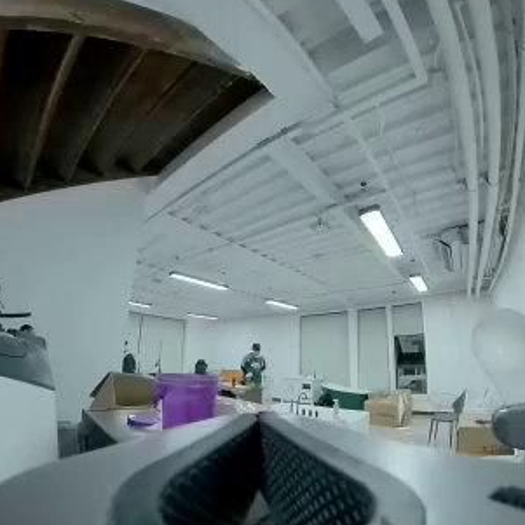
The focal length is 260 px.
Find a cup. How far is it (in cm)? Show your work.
Pixel: (189, 396)
Endpoints: (157, 401), (217, 401)
Apparent span = 217 - 157 = 60 px
Physical span: about 14.0 cm
Distance from the camera = focal length * physical span / apparent span = 260 * 14.0 / 60 = 60.7 cm
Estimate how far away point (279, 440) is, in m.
0.092
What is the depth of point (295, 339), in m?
5.778
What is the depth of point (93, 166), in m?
1.570
